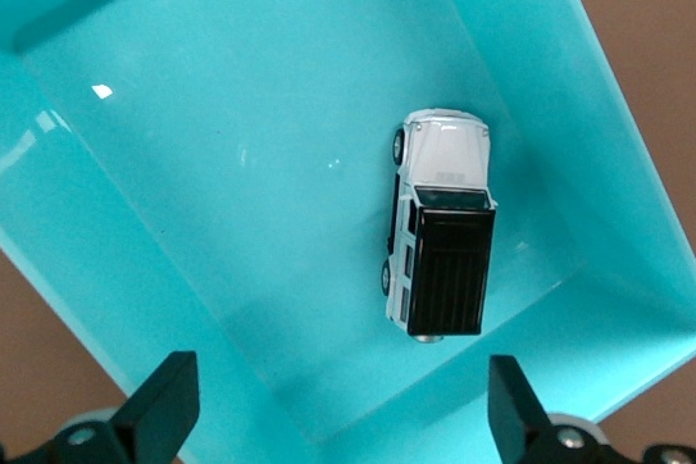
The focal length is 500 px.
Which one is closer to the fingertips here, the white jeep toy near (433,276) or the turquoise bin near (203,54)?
white jeep toy
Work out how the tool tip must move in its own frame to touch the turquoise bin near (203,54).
left: 86 mm, then up: 118 mm, then forward: 123 mm
